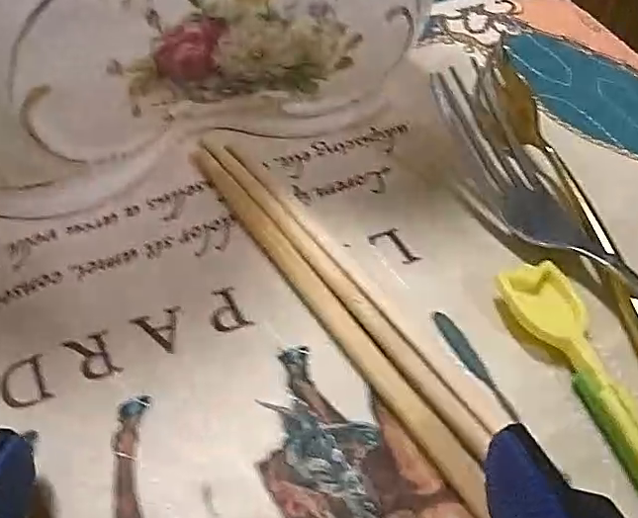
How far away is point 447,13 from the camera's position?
255 mm

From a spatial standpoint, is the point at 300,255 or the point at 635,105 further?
the point at 635,105

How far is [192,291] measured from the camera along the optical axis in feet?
0.487

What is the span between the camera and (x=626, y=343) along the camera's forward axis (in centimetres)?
14.9

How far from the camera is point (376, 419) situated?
5.13 inches

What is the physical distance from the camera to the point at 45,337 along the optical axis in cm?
13.5

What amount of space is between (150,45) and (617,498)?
0.152 metres

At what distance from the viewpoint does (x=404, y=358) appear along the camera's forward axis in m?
0.141

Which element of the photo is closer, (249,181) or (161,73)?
(161,73)

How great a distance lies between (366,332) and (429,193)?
0.055m

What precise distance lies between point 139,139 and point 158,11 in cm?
4.2

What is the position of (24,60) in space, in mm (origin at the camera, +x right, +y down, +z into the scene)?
(-62, -43, 114)

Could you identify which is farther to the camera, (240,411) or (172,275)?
(172,275)

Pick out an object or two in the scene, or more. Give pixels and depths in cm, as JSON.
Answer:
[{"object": "yellow-green spoon", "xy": [590, 359], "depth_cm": 13.8}, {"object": "cream double ceramic holder", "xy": [105, 23], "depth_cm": 12.0}, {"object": "printed mat", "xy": [65, 339], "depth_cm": 13.5}, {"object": "gold fork", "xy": [590, 211], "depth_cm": 17.1}, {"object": "silver fork", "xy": [609, 260], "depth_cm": 16.0}]

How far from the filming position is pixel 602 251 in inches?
6.40

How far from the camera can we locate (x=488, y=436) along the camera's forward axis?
129mm

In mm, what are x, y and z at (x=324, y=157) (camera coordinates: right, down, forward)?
(2, -31, 186)

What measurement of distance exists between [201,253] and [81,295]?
33mm
